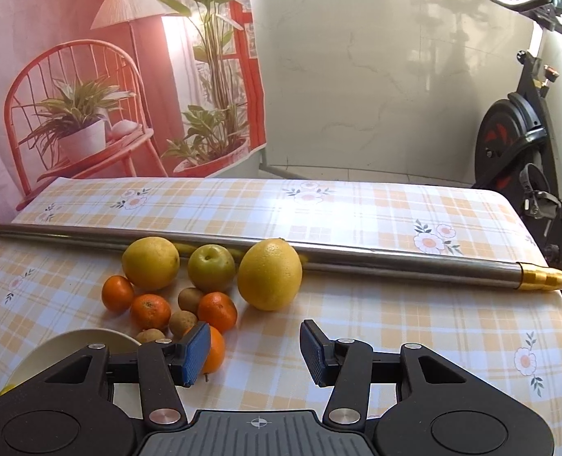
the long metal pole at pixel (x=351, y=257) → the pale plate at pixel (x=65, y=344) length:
29.1 centimetres
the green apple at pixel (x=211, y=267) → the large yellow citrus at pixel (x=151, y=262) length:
6.1 centimetres
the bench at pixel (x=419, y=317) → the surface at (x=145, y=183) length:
46.7 centimetres
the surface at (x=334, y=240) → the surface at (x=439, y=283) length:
12.9 centimetres
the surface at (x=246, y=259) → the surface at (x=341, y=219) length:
16.1 centimetres
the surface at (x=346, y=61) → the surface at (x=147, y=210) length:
108.9 centimetres
